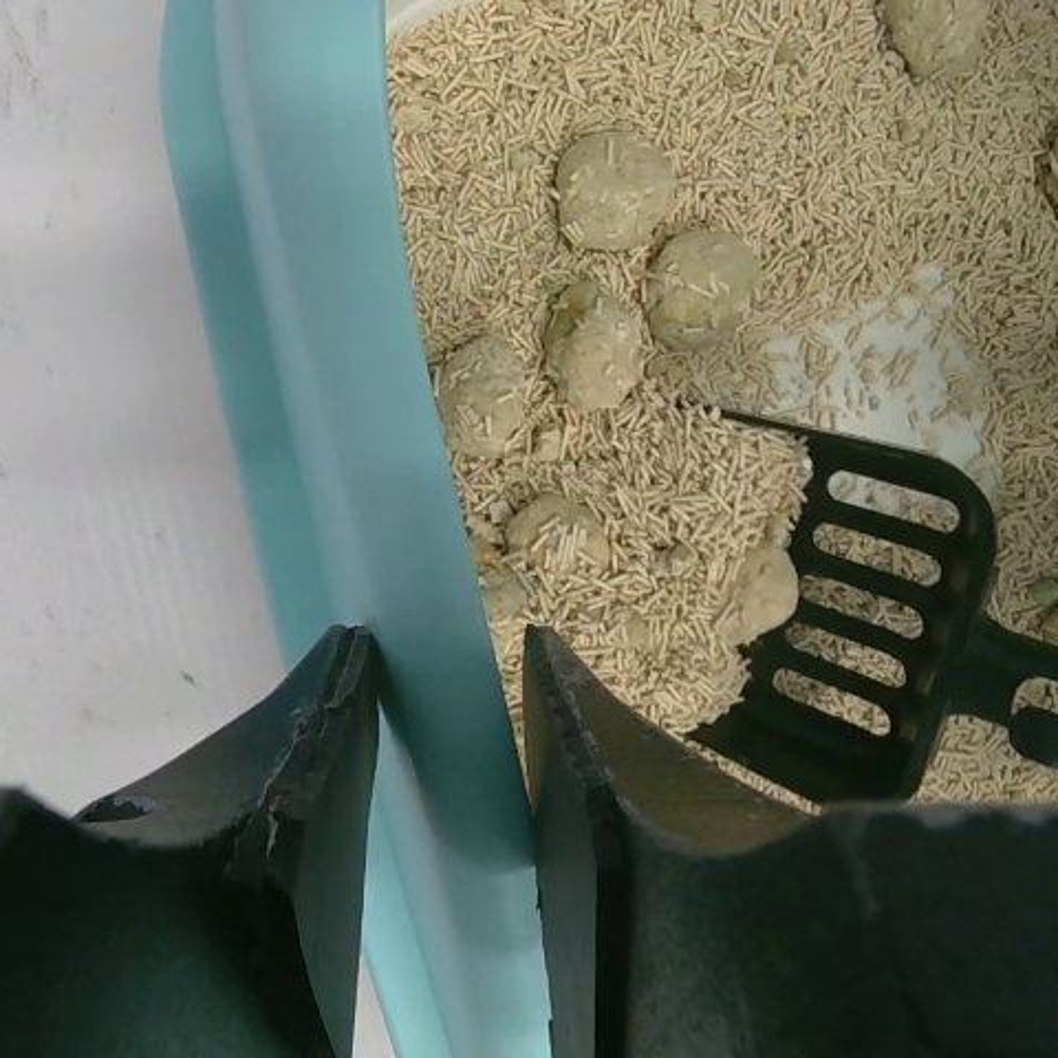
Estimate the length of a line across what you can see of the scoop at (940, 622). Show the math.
Real size ≈ 8.0 cm
Edge pixels: (922, 774), (960, 470)
Size in pixels = √((960 - 922)² + (774 - 470)²) = 306 px
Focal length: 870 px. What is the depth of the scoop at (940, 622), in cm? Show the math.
Depth = focal length · real size / size in pixels = 870 · 8.0 / 306 = 22.7 cm
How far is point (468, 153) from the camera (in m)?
0.25
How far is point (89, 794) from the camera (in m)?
0.28
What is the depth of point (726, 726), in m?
0.27
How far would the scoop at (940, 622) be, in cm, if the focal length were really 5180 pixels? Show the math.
Depth = focal length · real size / size in pixels = 5180 · 8.0 / 306 = 135.4 cm
